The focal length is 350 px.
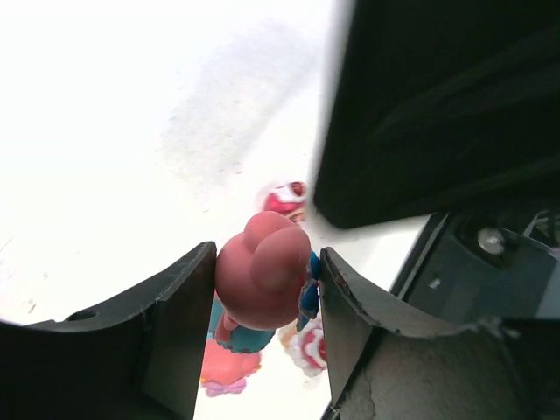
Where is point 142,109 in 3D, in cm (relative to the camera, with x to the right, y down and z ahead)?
(-13.2, -10.1, 33.2)

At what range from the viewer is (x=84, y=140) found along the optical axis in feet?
1.038

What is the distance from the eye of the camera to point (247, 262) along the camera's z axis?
5.00 inches

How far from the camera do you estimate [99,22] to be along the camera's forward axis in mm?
343

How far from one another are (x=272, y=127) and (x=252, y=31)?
0.114 m

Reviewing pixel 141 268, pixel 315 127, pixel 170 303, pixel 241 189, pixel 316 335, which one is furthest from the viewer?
pixel 315 127

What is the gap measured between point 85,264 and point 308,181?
219 millimetres

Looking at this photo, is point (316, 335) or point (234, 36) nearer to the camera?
point (316, 335)

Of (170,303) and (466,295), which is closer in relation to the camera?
(170,303)

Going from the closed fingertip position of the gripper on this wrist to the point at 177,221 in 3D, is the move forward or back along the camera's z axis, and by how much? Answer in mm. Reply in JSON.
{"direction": "forward", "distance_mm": 167}

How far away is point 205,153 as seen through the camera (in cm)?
33.5

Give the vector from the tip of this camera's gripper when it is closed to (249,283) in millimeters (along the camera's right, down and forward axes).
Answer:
(-5, 8, -25)

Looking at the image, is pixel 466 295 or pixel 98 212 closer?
pixel 98 212

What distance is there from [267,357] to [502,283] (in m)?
0.263

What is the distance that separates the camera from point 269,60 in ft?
1.211

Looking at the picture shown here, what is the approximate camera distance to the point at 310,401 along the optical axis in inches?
12.04

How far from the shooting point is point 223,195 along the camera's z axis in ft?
1.082

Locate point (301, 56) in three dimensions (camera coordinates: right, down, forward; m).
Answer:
(0.026, -0.173, 0.377)

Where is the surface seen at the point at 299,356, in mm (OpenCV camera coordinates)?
(18, 117, 282)

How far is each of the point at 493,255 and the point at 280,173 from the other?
9.74 inches

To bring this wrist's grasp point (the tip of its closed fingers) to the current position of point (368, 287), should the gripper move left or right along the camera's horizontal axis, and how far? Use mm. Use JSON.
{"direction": "right", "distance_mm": 30}

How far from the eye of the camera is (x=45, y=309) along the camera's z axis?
0.282 meters

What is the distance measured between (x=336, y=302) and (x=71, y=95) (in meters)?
0.337

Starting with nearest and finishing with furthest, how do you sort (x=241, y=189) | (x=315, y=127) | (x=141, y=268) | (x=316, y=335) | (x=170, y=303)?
(x=170, y=303)
(x=316, y=335)
(x=141, y=268)
(x=241, y=189)
(x=315, y=127)

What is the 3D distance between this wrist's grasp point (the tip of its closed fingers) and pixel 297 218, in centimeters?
14.8

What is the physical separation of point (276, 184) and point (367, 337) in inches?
11.03

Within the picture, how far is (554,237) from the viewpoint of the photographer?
38.5 cm
